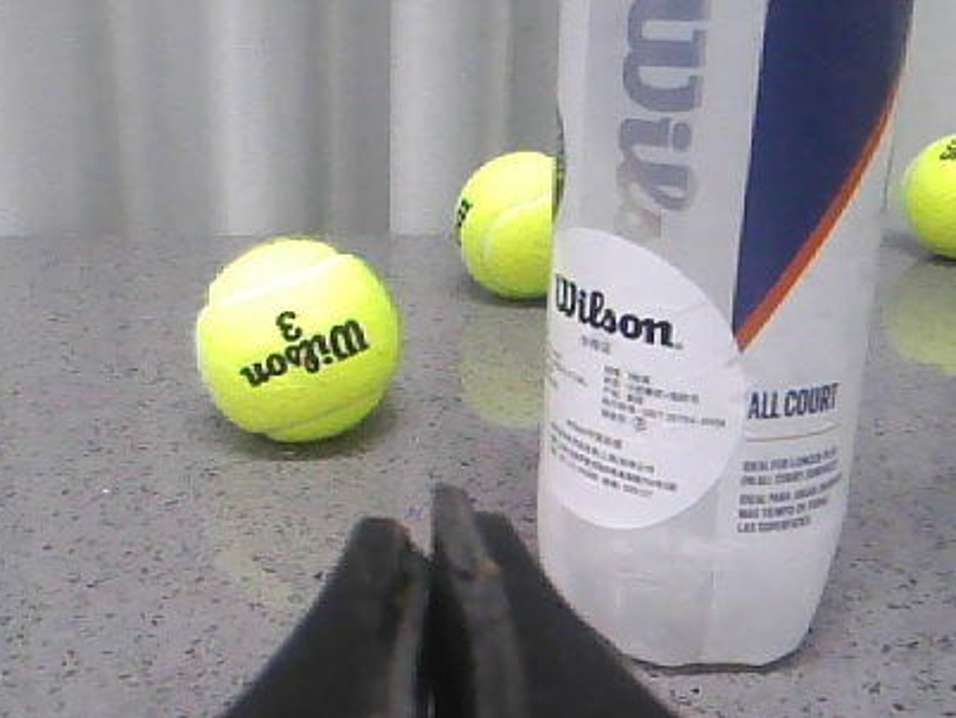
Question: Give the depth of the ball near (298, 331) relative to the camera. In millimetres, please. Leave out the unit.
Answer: 364

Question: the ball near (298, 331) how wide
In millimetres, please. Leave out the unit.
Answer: 66

